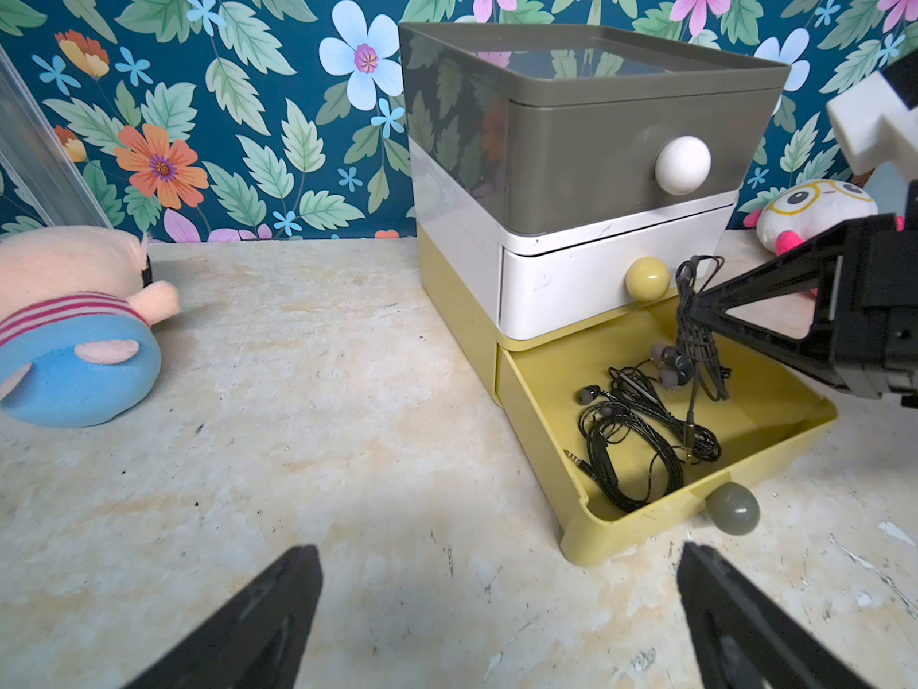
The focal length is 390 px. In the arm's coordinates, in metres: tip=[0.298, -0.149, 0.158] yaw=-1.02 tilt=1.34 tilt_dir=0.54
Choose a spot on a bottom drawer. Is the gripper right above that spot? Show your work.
Bottom drawer: pixel (618, 532)
Spot straight below the gripper: below the picture
Gap right in the picture ≈ 0.065 m
Gap up in the picture ≈ 0.055 m
Picture right, in the arm's axes = (cos(yaw), sin(yaw)) = (cos(-1.02), sin(-1.02)) = (0.523, -0.852)
Picture up, in the arm's axes = (-sin(yaw), cos(yaw)) = (0.852, 0.523)
Move = gap right · picture right + gap up · picture up = 0.065 · (0.523, -0.852) + 0.055 · (0.852, 0.523) = (0.081, -0.027) m
New position = tip + move = (0.298, -0.149) + (0.081, -0.027) = (0.379, -0.176) m
Length of the move = √(0.081² + (-0.027)²) = 0.085 m
Lined up (within 0.02 m)? 0.085 ≥ 0.02, so no
